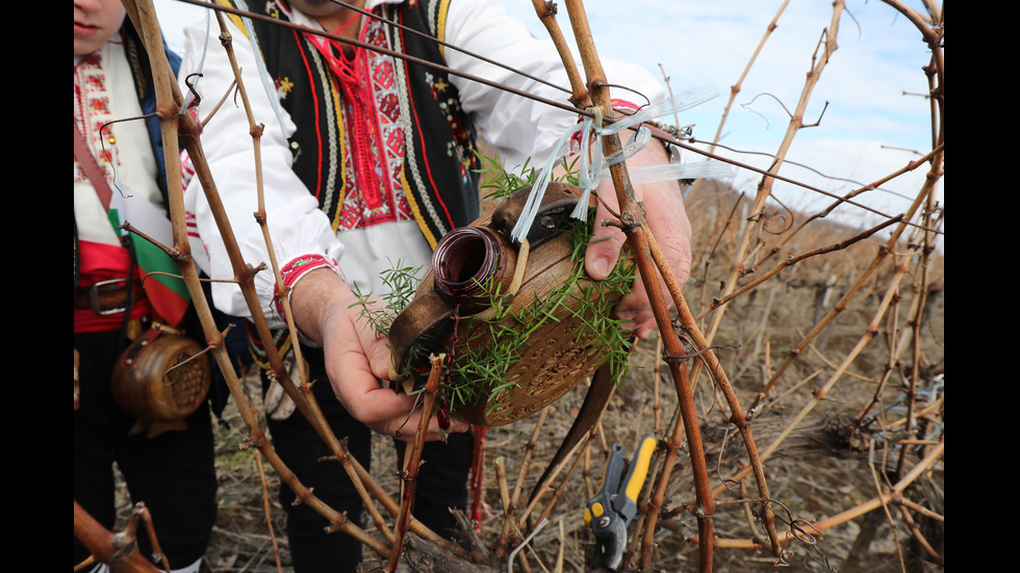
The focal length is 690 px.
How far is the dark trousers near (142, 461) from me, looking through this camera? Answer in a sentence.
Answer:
Along the camera's viewing axis, the dark trousers near (142, 461) are 119.6 cm out.
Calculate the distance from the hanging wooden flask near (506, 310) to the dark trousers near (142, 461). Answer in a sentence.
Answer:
The 3D distance between the hanging wooden flask near (506, 310) and the dark trousers near (142, 461) comes to 87.6 cm.
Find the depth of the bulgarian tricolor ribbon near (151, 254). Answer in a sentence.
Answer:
The photo places the bulgarian tricolor ribbon near (151, 254) at a depth of 109.9 cm.
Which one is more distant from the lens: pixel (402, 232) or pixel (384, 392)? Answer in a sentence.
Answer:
From the camera's viewpoint, the farther of pixel (402, 232) and pixel (384, 392) is pixel (402, 232).
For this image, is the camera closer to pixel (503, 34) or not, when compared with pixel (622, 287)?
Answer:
No
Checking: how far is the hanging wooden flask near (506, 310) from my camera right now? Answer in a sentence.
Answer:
The range from the camera to the hanging wooden flask near (506, 310) is 65.4 cm.
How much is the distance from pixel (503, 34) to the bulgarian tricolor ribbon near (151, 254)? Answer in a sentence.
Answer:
The vector from pixel (503, 34) to the bulgarian tricolor ribbon near (151, 254) has a length of 64.9 cm.
